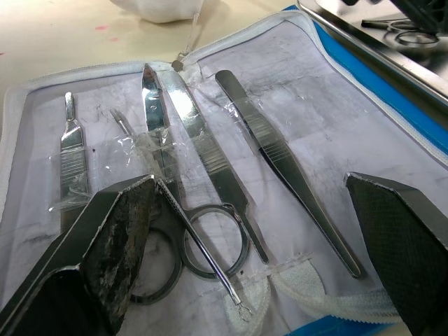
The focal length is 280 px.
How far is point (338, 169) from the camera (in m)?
0.111
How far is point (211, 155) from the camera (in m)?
0.122
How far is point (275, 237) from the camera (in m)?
0.096
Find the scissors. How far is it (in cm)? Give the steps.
Location: (413, 36)
Edge pixels: (378, 19), (435, 45)
Apparent span = √((435 − 378)² + (45 − 19)²) = 63 px
Physical span ≈ 4.1 cm
Distance from the camera = focal length × physical span ÷ apparent span = 280 × 4.1 ÷ 63 = 18.2 cm
